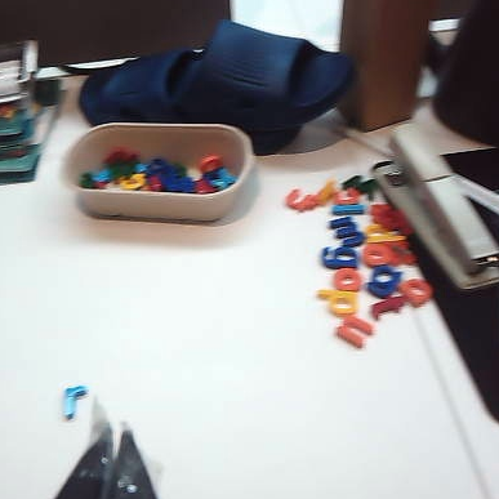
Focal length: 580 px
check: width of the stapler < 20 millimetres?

No

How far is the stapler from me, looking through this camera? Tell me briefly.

The depth is 518 millimetres.

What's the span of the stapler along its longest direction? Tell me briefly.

About 146 millimetres.

